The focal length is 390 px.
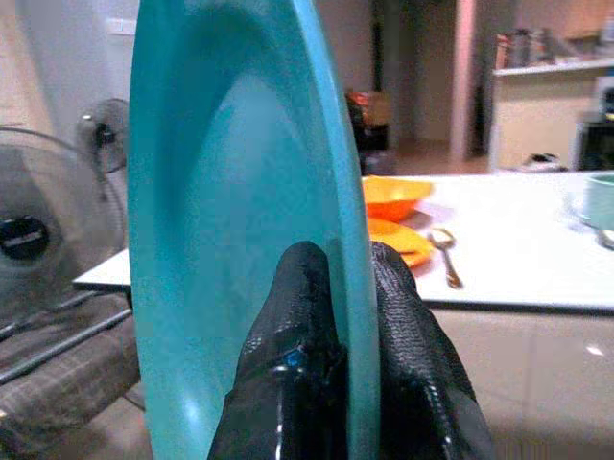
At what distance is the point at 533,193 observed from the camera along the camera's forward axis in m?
0.849

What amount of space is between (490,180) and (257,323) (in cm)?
102.0

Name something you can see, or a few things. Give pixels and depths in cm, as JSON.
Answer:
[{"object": "spoon", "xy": [445, 253], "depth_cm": 56.1}]

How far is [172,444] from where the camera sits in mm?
177

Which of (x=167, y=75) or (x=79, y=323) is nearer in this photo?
(x=167, y=75)

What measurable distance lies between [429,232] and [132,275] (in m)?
0.548

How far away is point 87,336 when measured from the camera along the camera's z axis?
2.875 feet

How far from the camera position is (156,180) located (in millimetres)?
188

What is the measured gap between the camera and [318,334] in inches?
2.44

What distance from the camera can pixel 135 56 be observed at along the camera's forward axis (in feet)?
0.496

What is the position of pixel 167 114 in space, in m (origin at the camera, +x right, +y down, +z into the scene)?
(-0.059, -0.049, 0.168)

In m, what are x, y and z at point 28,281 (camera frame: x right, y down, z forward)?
(-0.615, 0.121, 0.869)

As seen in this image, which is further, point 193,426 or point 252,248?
point 193,426

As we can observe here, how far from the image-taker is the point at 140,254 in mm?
200

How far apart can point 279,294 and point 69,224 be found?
1.012 metres

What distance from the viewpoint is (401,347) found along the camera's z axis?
0.202 feet

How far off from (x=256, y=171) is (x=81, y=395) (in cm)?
88.4

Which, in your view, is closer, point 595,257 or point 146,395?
point 146,395
